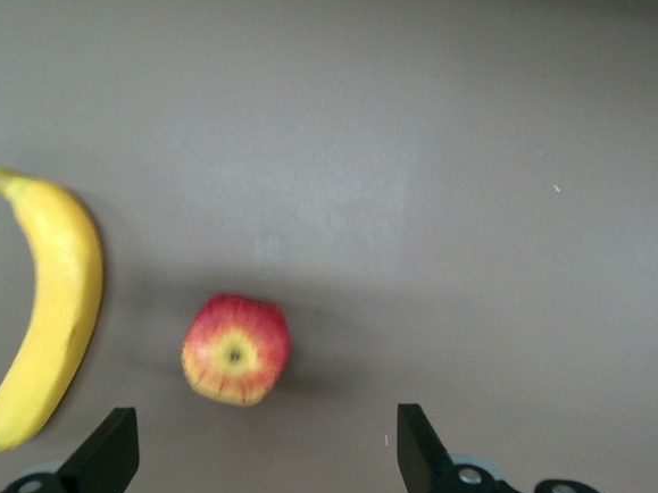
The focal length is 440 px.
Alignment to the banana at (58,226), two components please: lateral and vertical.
Shift 5.8 in left and 2.6 in up.
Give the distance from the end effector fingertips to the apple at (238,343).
Around 4.1 in, I'd say.
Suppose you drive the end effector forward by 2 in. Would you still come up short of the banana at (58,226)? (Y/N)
Y
